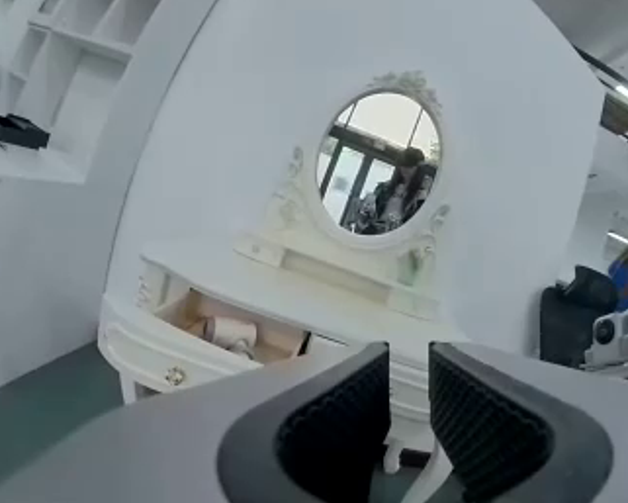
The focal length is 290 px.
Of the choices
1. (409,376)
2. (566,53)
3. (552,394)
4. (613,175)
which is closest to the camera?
(552,394)

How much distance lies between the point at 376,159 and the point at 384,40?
0.491 metres

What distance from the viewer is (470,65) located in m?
0.891

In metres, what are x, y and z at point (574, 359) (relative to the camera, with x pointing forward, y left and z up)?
(0.842, -0.951, -0.478)

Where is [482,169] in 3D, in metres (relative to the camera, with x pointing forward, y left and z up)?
(0.942, -0.614, 0.300)

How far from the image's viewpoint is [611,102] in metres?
2.187

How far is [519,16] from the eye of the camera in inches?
31.95

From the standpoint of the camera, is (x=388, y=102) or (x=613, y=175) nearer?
(x=388, y=102)

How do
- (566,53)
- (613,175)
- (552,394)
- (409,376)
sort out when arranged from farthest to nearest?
(613,175) → (566,53) → (409,376) → (552,394)

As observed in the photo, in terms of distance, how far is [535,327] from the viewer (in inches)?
39.44

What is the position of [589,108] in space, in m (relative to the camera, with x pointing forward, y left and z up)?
(0.818, -1.186, 0.615)

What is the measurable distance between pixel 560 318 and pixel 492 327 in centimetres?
28.7

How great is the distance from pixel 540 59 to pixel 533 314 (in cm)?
112.8

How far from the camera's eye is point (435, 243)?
3.310 ft

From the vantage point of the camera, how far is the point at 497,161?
3.042 ft

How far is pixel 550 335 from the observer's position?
0.899 m

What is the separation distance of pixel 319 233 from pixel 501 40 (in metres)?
1.102

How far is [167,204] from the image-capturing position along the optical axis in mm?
1228

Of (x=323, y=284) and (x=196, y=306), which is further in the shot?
(x=323, y=284)

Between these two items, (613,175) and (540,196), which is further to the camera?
(613,175)

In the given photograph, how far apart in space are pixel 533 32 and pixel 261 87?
1.206 m

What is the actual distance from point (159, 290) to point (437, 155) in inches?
38.21

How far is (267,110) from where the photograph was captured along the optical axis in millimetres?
1079
